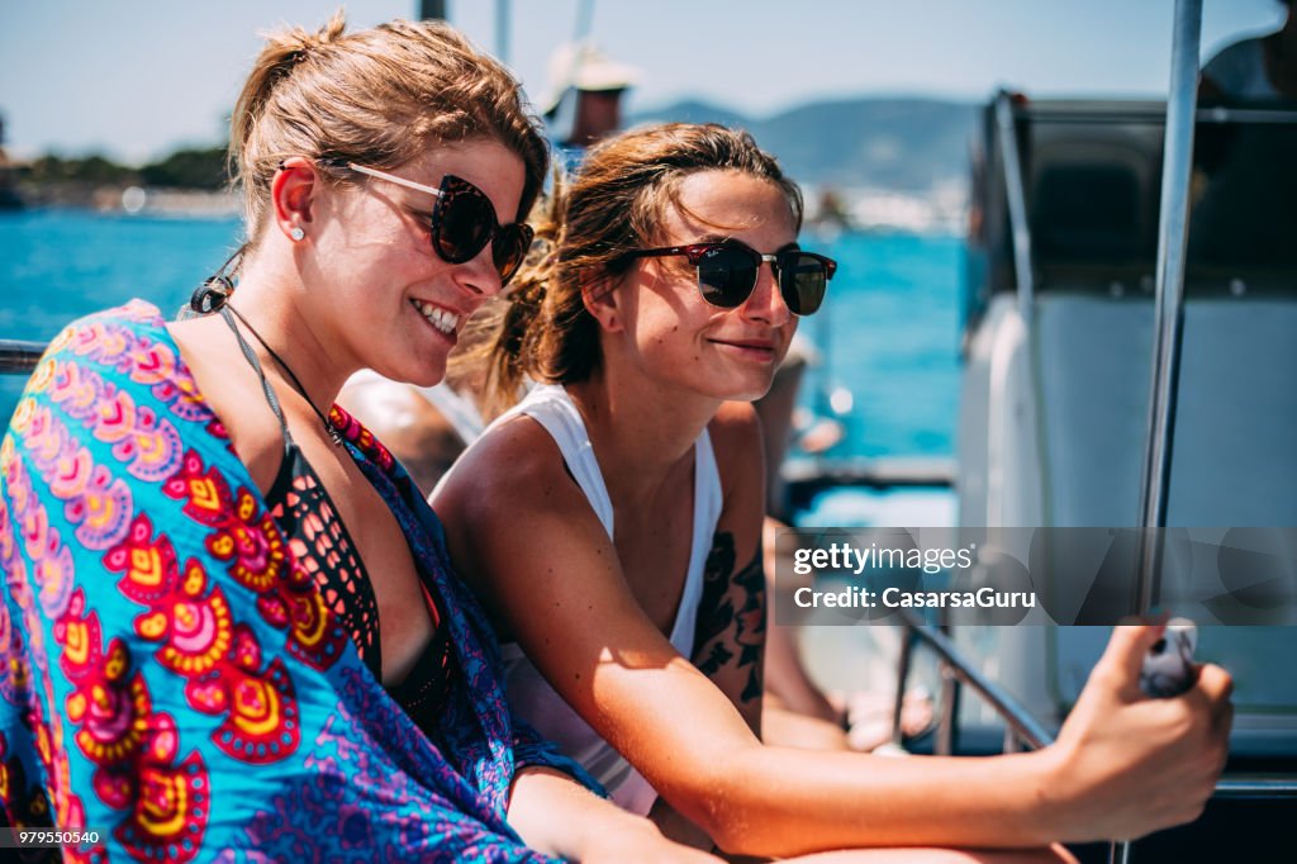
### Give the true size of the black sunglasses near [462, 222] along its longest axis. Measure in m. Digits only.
0.144

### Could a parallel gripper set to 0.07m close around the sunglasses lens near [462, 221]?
Yes

